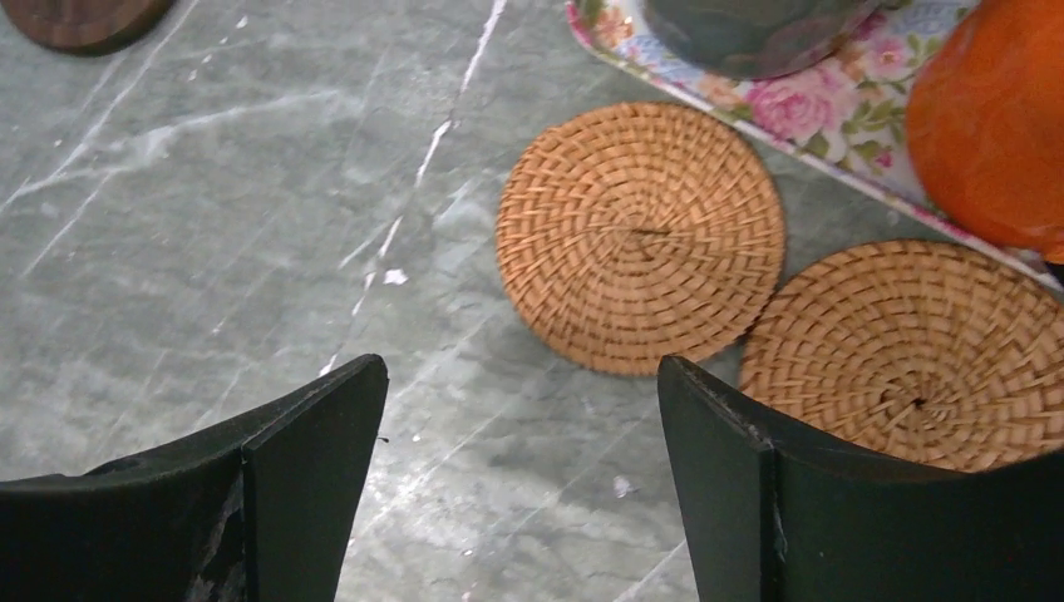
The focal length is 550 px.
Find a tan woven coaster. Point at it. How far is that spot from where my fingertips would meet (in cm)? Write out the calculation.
Where the fingertips would meet: at (521, 367), depth ~ 14.9 cm
Tan woven coaster: at (640, 231), depth ~ 19.0 cm
Ahead = object depth - fingertip depth = 19.0 - 14.9 = 4.1 cm
Right of the fingertips ~ 4.0 cm
Down from the fingertips ~ -4.2 cm
Total distance = sqrt(ahead**2 + right**2 + down**2) = sqrt(4.1**2 + 4.0**2 + (-4.2)**2) = 7.1 cm
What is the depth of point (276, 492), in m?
0.09
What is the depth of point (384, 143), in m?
0.21
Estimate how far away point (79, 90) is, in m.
0.23
